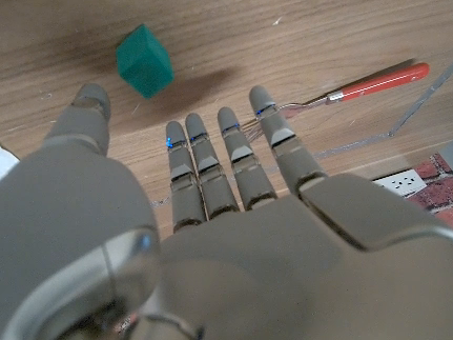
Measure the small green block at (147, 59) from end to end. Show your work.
Actual span ≈ 3.1 cm
Edge pixels: (126, 81), (161, 46)
Span in pixels = √((161 - 126)² + (81 - 46)²) = 49 px
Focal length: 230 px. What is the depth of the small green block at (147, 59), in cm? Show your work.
Depth = focal length × actual span / span in pixels = 230 × 3.1 / 49 = 14.6 cm
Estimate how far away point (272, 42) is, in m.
0.186
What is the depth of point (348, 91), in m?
0.248
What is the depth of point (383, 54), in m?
0.230
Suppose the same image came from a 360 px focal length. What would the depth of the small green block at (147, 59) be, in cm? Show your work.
Depth = focal length × actual span / span in pixels = 360 × 3.1 / 49 = 22.8 cm
